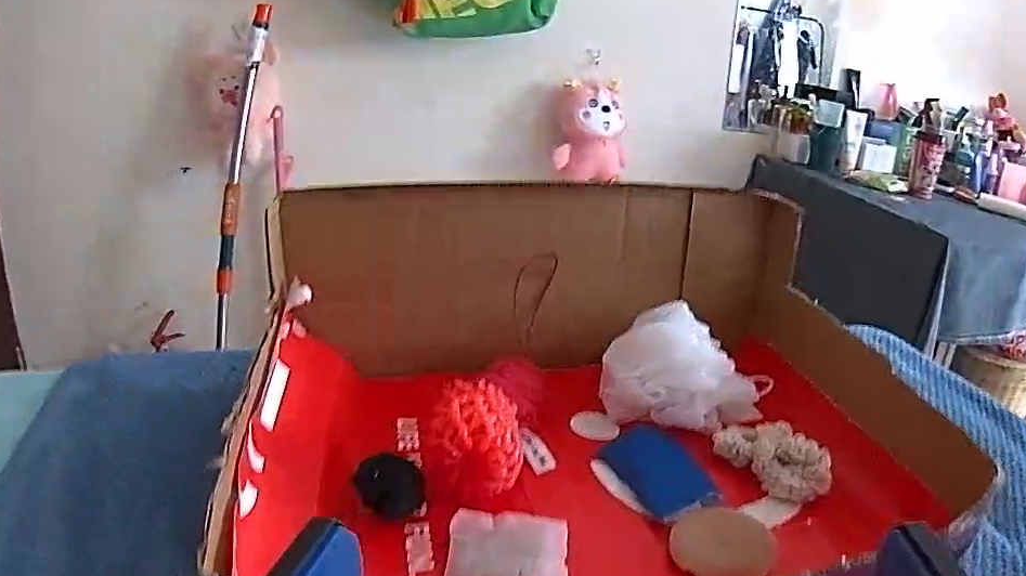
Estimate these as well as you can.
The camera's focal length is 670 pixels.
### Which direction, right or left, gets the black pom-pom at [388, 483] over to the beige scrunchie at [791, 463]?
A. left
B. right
B. right

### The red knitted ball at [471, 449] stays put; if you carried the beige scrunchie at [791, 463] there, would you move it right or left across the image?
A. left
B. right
A. left

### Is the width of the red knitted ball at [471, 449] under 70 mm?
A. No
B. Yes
B. Yes

